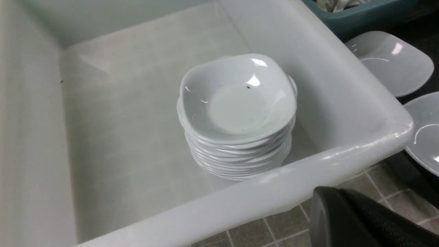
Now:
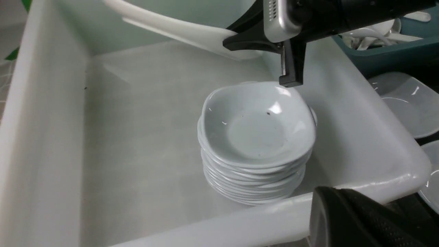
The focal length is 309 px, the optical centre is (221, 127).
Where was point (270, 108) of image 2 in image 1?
[249, 81]
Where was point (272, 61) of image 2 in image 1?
[247, 32]
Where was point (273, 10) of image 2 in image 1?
moved
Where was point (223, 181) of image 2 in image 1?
[210, 160]
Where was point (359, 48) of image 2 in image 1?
[334, 11]
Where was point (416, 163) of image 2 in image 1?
[397, 121]
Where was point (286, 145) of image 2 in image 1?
[268, 117]
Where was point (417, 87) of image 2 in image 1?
[397, 44]
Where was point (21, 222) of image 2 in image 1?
[10, 224]
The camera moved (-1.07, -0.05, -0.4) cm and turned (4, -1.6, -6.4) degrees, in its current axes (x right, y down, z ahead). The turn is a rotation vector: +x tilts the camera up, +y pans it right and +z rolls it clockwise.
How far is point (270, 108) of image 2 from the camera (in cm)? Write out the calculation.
In image 1: (249, 81)
Lens distortion: small
With the camera's turn undone = (249, 81) rotated by (-4, 1.6, 6.4) degrees = (261, 107)
Shift in x = 261 - 270 = -9 px, too small to triangulate
Depth ~ 38.7 cm
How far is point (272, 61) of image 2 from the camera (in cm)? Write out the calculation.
In image 1: (247, 32)
Lens distortion: small
With the camera's turn undone = (247, 32) rotated by (-4, 1.6, 6.4) degrees = (264, 59)
Shift in x = 264 - 272 = -8 px, too small to triangulate
Depth ~ 55.7 cm
